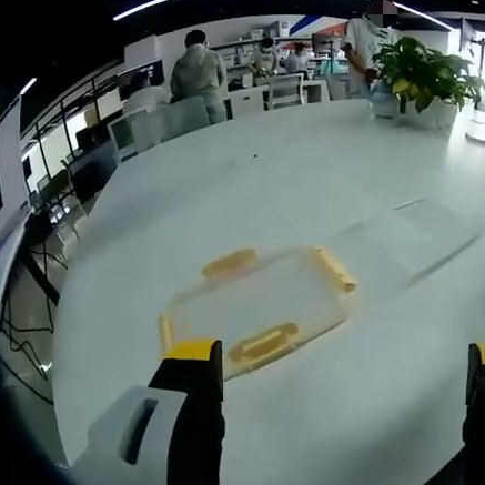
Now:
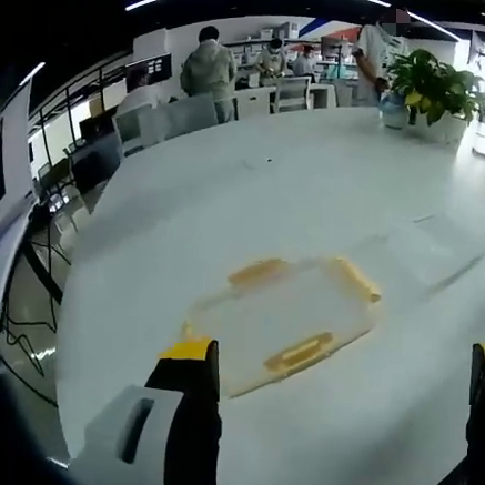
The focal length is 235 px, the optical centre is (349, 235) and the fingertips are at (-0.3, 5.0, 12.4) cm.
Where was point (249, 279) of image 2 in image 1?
[222, 271]
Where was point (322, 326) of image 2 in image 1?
[288, 317]
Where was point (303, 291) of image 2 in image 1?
[275, 281]
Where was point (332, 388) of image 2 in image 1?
[306, 383]
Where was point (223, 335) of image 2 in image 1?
[199, 329]
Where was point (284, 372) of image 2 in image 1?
[249, 365]
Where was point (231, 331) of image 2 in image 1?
[204, 324]
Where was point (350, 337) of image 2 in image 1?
[322, 328]
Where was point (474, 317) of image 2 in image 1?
[464, 306]
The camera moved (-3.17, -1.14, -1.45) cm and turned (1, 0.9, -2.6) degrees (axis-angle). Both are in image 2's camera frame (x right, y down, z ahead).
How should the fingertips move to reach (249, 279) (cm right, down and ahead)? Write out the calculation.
In image 1: (222, 271)
Lens distortion: too large to triangulate
Depth by eye: about 22.8 cm
Right of the camera: about -10.5 cm
Down from the camera: about 4.6 cm
Offset = (right, down, depth) - fingertips = (-10.5, 4.6, 22.8) - (-0.3, 5.0, 12.4) = (-10.2, -0.4, 10.4) cm
Between the fingers? no
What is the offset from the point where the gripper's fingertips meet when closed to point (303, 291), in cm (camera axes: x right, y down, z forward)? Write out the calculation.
In image 1: (275, 281)
Lens distortion: too large to triangulate
Depth by eye: about 24.8 cm
Right of the camera: about -5.0 cm
Down from the camera: about 6.1 cm
Offset = (right, down, depth) - fingertips = (-5.0, 6.1, 24.8) - (-0.3, 5.0, 12.4) = (-4.7, 1.1, 12.4) cm
Between the fingers? no
